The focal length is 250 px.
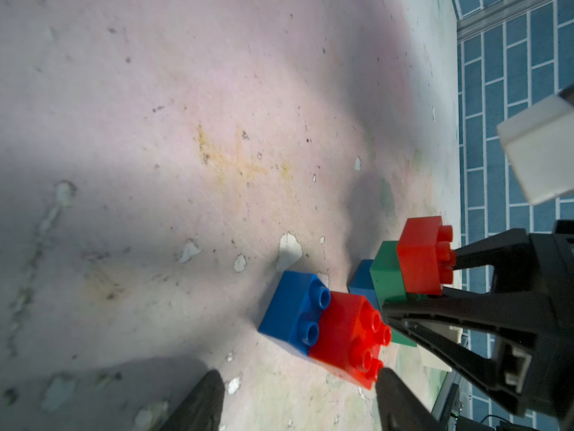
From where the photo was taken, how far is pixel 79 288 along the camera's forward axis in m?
0.07

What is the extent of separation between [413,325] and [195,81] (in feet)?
0.55

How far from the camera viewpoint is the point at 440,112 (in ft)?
1.37

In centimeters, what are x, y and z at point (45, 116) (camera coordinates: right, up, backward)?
(-5.9, 2.3, -6.5)

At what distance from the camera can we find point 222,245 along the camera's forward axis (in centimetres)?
9.7

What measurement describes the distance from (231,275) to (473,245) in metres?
0.15

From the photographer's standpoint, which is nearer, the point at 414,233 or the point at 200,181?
the point at 200,181

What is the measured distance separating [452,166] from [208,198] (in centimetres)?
54.5

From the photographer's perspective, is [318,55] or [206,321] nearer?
[206,321]

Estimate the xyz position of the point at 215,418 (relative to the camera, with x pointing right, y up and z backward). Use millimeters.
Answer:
(-24, -64, -80)

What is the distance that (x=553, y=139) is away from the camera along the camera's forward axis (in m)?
0.08

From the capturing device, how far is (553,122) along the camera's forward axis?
8.3 cm

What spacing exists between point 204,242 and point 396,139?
0.716 feet

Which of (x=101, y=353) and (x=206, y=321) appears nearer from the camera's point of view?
(x=101, y=353)

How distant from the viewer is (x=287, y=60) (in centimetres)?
12.9

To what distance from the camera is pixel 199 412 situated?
0.07 meters

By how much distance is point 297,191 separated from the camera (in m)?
0.13

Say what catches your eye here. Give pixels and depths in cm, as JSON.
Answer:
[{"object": "green brick", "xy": [383, 263], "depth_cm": 15.2}, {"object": "red square studded plastic brick", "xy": [347, 335], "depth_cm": 10.0}, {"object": "blue square studded plastic brick", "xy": [292, 309], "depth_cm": 10.5}]
